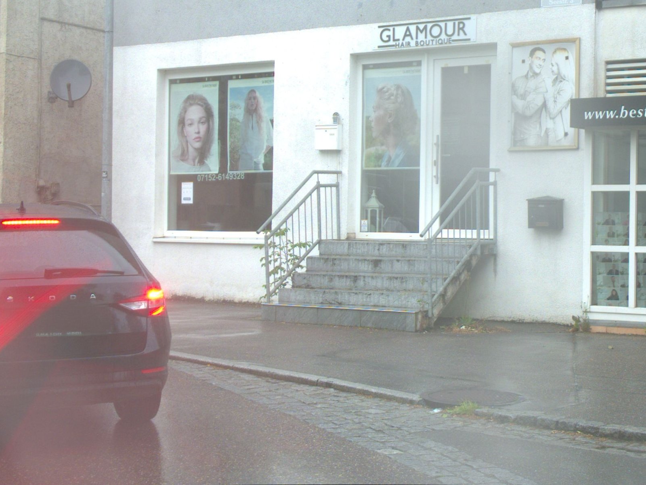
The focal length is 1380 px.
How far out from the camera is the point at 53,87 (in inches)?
885

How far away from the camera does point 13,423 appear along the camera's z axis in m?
8.17

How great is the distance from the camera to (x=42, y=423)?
26.8 ft

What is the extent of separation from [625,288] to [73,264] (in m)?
8.62

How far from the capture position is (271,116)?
61.4 ft

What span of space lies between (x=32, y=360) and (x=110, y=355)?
45cm

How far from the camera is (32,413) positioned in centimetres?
822

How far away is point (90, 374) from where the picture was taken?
8.18 meters

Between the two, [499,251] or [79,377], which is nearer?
[79,377]

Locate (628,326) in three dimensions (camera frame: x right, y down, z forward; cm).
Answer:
(335, 91, 1514)

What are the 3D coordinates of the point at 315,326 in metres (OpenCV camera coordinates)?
(-0.08, 0.95, 15.79)

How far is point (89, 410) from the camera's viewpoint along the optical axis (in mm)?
8344

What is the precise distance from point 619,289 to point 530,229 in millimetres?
1361

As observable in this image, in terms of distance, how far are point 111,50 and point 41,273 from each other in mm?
16069

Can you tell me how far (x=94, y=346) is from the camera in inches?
329

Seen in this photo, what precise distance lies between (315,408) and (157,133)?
401 inches

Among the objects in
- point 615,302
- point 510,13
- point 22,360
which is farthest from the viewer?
point 510,13

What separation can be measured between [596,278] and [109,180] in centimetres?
1087

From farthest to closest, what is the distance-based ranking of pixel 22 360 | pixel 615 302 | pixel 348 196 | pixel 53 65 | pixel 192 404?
pixel 53 65, pixel 348 196, pixel 615 302, pixel 192 404, pixel 22 360

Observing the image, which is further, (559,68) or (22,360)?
(559,68)

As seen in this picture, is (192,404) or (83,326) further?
(192,404)

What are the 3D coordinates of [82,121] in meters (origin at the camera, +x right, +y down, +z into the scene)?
(-4.02, -2.01, 23.16)

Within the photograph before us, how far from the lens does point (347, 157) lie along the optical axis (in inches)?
700
